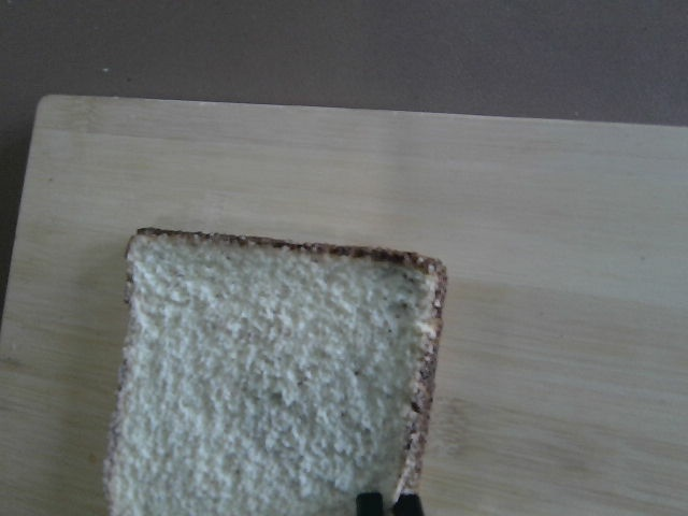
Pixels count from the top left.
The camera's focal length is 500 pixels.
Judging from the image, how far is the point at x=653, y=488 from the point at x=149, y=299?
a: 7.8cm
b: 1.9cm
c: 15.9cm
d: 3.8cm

c: 15.9cm

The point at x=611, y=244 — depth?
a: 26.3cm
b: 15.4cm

b: 15.4cm

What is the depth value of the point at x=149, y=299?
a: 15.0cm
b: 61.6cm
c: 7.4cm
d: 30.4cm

a: 15.0cm

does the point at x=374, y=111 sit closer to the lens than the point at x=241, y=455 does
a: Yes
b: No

b: No

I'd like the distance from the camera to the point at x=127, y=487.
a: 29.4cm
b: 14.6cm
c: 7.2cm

b: 14.6cm

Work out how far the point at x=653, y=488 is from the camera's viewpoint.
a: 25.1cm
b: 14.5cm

b: 14.5cm

